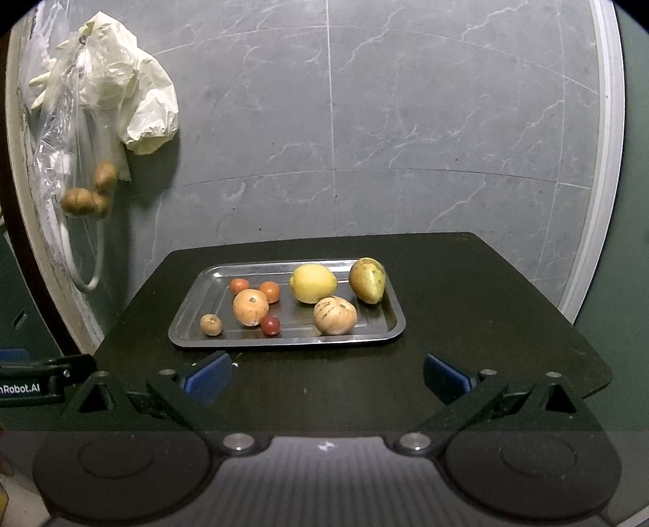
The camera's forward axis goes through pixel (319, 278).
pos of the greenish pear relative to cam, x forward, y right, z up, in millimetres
(375, 53, -7)
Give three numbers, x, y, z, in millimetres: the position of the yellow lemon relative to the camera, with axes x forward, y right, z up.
(375, -16, -9)
